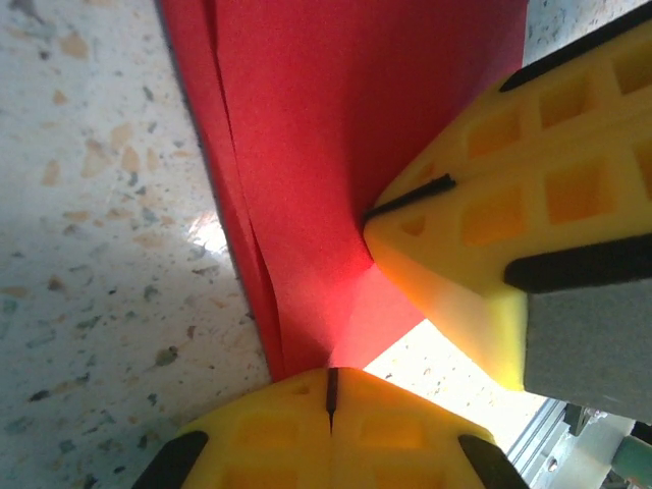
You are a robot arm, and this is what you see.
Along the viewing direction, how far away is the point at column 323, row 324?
0.084m
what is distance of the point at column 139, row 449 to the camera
0.067m
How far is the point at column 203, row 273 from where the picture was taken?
0.064m
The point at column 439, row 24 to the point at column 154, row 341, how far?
0.081m
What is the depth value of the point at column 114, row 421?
0.062m
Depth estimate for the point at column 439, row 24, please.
0.080m
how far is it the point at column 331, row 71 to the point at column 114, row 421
0.067m
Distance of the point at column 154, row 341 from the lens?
0.062m
